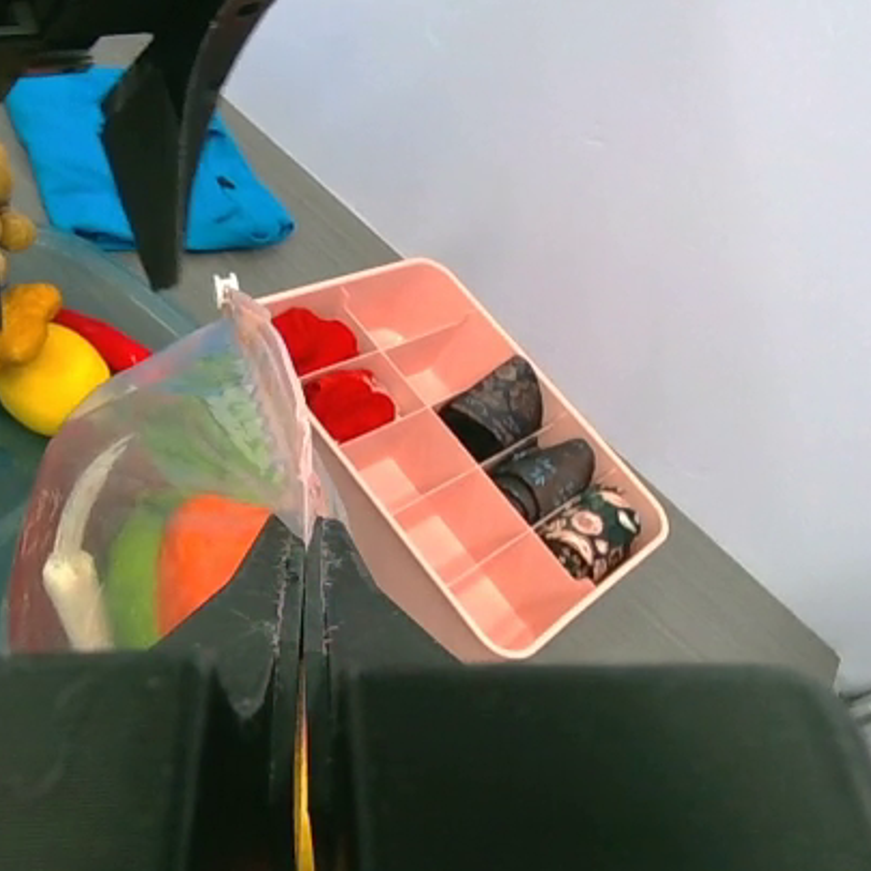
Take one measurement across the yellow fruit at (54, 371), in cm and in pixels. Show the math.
True size ≈ 6.6 cm
Endpoints: (12, 416), (85, 340)
Size in pixels = √((85 - 12)² + (416 - 340)²) = 105 px
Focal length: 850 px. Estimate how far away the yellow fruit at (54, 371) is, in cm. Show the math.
Distance from the camera = focal length · true size / size in pixels = 850 · 6.6 / 105 = 53.4 cm
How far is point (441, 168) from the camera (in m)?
0.80
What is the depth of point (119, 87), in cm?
30.8
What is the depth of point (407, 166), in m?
0.82
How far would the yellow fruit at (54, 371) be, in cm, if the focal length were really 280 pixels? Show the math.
Distance from the camera = focal length · true size / size in pixels = 280 · 6.6 / 105 = 17.6 cm
